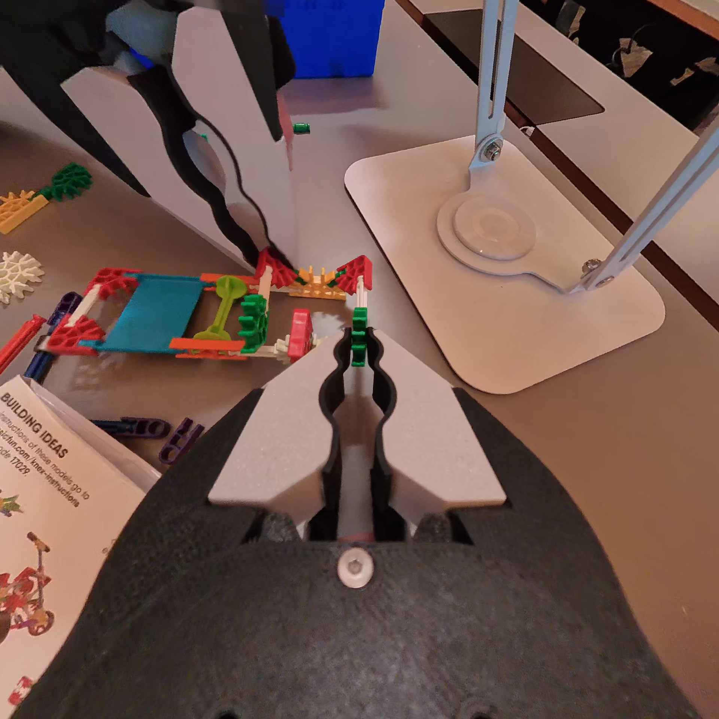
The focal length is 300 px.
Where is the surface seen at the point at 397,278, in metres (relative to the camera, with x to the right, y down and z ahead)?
(0.027, -0.058, 0.214)

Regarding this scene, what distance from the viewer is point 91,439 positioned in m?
0.14

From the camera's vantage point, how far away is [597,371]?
190 millimetres

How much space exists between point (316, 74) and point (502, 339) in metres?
0.34

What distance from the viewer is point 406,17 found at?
1.276 ft

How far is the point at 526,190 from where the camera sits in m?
0.25

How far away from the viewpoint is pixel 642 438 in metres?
0.17

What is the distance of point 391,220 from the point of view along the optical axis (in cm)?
23.3

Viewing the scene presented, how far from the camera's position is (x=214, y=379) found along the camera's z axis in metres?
0.18

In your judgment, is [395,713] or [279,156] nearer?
[395,713]

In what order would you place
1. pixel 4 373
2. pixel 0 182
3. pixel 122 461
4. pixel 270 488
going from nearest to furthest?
pixel 270 488 < pixel 122 461 < pixel 4 373 < pixel 0 182

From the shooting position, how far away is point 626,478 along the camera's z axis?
0.16 m

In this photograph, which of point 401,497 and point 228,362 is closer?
point 401,497

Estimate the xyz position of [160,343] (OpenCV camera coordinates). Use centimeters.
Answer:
(-10.8, -0.9, 16.4)

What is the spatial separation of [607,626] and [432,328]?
6.31 inches

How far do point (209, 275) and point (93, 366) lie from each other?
0.08 meters

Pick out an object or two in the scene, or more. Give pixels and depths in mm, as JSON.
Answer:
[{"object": "blue box", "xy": [335, 38], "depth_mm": 289}, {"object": "instruction booklet", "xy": [51, 506], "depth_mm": 121}, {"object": "white rod", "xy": [361, 293], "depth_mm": 165}, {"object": "green toothed connector", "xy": [358, 338], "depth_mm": 142}, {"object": "red connector", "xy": [356, 272], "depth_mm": 172}, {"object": "white snowflake connector", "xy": [17, 274], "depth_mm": 191}]

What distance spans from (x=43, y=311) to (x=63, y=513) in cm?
13.7
